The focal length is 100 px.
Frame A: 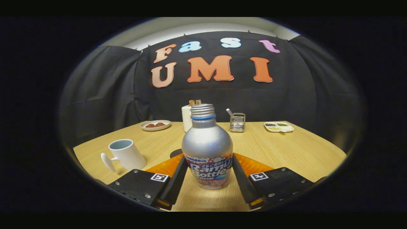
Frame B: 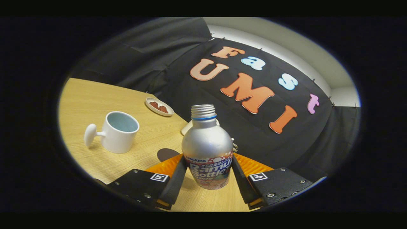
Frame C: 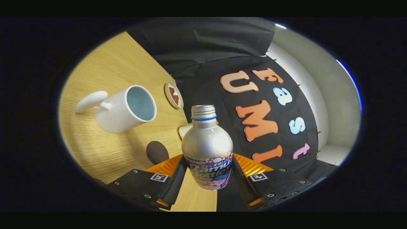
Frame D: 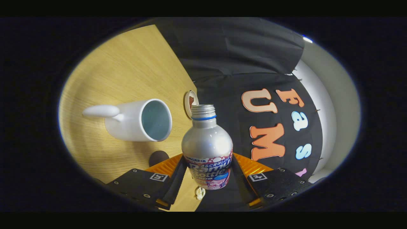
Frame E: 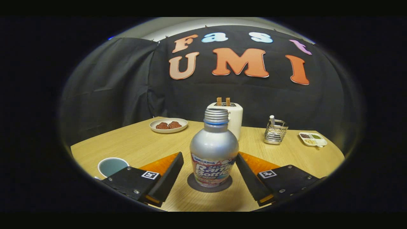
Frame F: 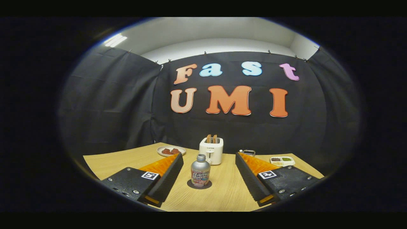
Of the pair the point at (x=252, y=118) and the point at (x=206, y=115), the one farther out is the point at (x=206, y=115).
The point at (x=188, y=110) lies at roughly 0.896 meters from the camera.
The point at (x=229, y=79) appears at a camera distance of 0.766 meters.
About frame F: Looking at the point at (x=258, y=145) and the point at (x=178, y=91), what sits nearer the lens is the point at (x=258, y=145).
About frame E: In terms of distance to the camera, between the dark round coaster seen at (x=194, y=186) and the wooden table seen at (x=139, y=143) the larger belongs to the wooden table.
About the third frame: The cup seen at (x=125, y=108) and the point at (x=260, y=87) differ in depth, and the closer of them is the cup seen at (x=125, y=108).
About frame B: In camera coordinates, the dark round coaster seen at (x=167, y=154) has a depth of 0.286 meters.
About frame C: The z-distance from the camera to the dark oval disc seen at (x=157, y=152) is 0.252 meters.
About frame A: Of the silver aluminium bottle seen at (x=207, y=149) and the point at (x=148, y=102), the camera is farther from the point at (x=148, y=102).
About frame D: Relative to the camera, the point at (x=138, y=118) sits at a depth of 0.087 meters.
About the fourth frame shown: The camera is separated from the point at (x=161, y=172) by 0.086 meters.
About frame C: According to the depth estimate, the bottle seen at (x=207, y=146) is 0.102 meters from the camera.
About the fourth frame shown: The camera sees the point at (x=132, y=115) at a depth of 0.088 meters.
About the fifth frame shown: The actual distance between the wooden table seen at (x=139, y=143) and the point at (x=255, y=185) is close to 0.403 meters.
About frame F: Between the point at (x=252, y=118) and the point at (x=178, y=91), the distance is 0.688 meters.
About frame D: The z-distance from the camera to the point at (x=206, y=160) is 0.102 meters.
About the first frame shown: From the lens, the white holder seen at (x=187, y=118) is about 0.498 meters away.
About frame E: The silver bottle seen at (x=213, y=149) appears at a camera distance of 0.117 meters.
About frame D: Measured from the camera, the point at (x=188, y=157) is 0.110 meters away.
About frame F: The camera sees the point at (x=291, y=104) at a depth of 0.614 meters.
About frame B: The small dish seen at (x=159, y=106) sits 0.555 meters from the camera.
